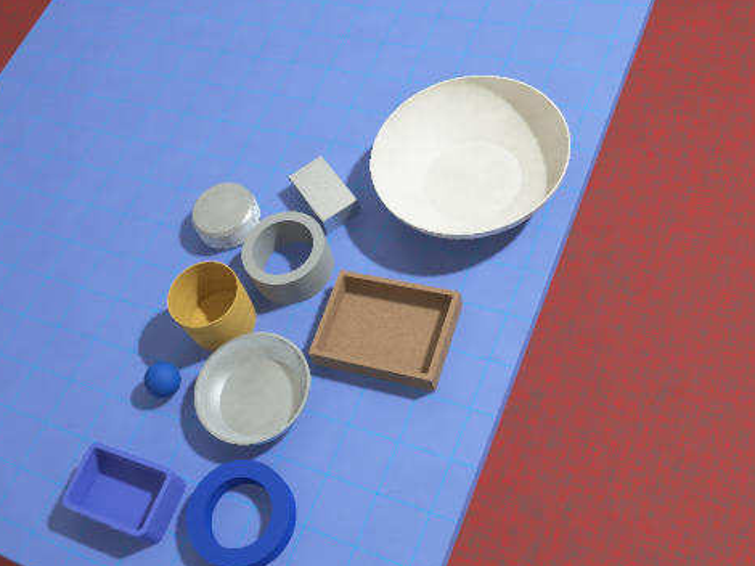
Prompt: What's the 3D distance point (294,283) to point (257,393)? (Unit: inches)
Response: 5.2

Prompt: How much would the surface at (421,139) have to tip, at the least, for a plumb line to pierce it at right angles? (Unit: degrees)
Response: 35

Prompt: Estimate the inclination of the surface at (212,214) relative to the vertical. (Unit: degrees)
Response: 90

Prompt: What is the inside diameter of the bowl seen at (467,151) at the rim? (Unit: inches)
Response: 8.9

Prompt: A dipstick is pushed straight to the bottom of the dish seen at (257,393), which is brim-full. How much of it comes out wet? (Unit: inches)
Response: 1.2

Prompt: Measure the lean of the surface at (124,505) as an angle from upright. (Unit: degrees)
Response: 90

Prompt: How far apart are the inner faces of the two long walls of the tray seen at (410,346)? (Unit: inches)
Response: 3.9

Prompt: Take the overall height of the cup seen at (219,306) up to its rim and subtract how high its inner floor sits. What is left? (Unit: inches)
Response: 2.5

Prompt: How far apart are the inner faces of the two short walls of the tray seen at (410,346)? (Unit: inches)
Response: 5.2

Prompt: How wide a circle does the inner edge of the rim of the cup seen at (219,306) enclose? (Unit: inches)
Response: 3.3

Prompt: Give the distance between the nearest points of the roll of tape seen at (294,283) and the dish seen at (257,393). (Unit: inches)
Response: 2.1

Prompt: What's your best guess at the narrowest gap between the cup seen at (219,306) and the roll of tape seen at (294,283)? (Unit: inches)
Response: 0.5

